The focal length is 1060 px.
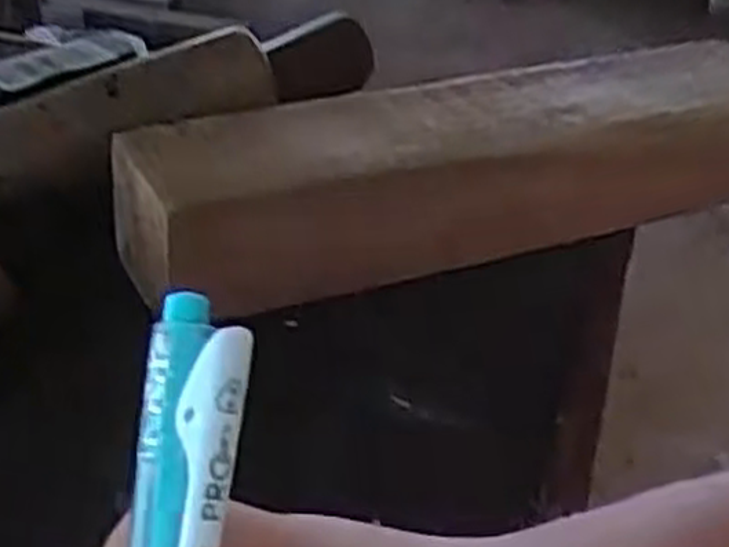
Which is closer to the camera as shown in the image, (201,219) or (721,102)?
(201,219)

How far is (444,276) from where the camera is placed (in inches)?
13.72

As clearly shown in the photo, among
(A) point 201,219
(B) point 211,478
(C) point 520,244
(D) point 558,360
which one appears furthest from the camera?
(D) point 558,360

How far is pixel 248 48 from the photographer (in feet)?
1.078

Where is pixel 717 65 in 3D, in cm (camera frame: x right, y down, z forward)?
(13.1, -7.7, 39.4)

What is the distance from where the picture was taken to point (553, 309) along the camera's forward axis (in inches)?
15.08

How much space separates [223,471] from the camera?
0.429 ft

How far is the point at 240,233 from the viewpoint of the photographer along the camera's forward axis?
299 mm

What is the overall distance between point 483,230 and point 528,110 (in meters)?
0.044

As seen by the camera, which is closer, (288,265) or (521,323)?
(288,265)

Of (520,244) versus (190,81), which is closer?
(190,81)

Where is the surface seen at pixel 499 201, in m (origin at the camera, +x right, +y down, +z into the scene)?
(0.043, -0.023, 0.340)

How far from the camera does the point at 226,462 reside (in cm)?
13.1

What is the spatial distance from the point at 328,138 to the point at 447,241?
0.168 ft

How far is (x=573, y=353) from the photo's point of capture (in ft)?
1.311

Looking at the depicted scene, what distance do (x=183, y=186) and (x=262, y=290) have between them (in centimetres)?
4.4

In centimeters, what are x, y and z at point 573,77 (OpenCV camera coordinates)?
(7.4, -6.9, 37.6)

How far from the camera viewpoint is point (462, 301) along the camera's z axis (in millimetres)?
358

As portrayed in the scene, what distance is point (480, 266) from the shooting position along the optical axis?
354mm

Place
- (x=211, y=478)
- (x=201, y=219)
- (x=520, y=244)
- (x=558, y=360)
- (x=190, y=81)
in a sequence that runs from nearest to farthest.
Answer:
(x=211, y=478) < (x=201, y=219) < (x=190, y=81) < (x=520, y=244) < (x=558, y=360)

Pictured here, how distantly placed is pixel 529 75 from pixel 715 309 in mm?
1491

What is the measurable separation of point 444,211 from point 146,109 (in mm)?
96
